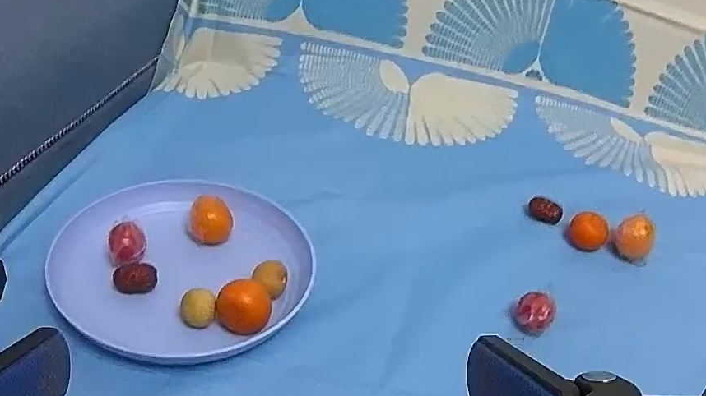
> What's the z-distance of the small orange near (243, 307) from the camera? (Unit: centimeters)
40.3 cm
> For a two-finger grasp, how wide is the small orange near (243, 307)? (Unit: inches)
1.5 in
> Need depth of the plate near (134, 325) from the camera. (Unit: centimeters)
41.7 cm
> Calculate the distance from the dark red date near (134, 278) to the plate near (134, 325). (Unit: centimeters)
3.6 cm
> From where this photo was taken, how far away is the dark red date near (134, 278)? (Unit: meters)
0.434 m
